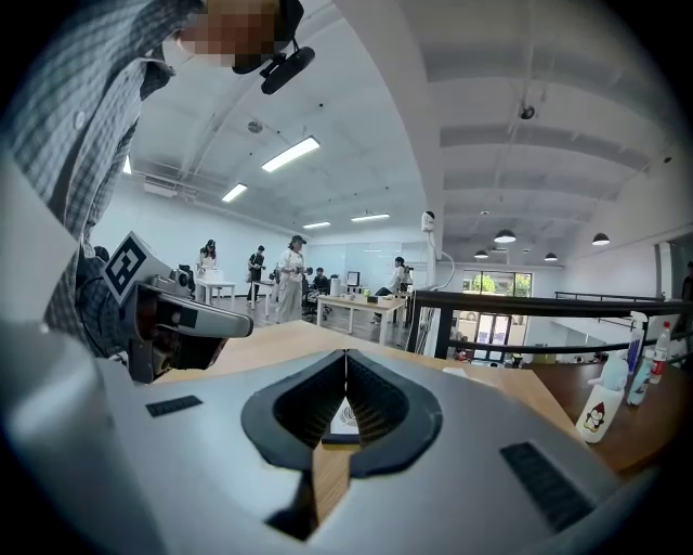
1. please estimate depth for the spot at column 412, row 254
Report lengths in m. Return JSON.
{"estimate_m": 5.138}
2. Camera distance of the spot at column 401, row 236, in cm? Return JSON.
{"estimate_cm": 522.7}
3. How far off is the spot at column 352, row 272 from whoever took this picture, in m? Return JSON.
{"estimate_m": 4.947}
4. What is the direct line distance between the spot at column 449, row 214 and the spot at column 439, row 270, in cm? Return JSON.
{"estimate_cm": 223.4}
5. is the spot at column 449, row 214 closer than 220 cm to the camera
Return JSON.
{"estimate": false}
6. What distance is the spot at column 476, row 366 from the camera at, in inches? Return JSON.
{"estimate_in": 18.9}
